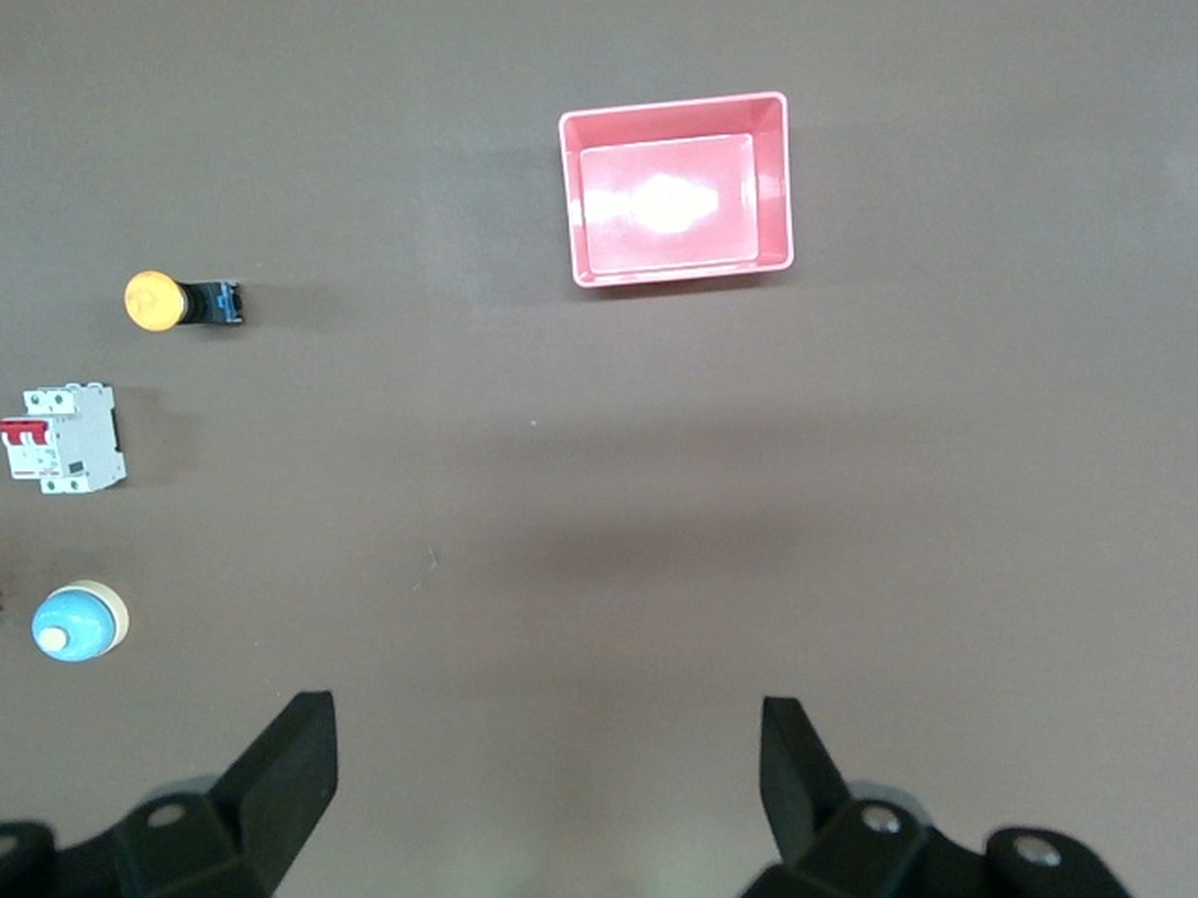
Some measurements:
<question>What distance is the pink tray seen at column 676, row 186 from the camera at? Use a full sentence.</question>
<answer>Relative to the camera, the pink tray seen at column 676, row 186 sits at a depth of 525 mm.</answer>
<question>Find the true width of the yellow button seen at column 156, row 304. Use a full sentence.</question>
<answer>The yellow button seen at column 156, row 304 is roughly 38 mm across.</answer>
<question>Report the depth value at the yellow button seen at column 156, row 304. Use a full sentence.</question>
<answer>The range from the camera to the yellow button seen at column 156, row 304 is 472 mm.</answer>
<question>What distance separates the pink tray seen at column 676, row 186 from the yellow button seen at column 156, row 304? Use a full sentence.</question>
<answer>The Euclidean distance from the pink tray seen at column 676, row 186 to the yellow button seen at column 156, row 304 measures 364 mm.</answer>
